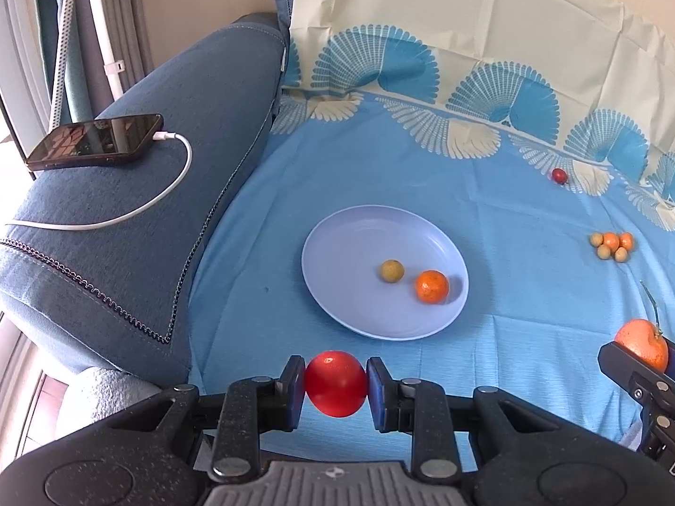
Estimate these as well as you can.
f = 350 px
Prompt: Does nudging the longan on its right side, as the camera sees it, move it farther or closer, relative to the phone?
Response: Closer.

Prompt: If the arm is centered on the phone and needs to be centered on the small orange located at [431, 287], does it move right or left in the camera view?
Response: Right.

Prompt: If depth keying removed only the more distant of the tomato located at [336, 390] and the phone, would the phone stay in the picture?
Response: No.

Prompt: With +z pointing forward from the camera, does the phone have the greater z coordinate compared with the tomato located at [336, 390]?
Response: Yes.

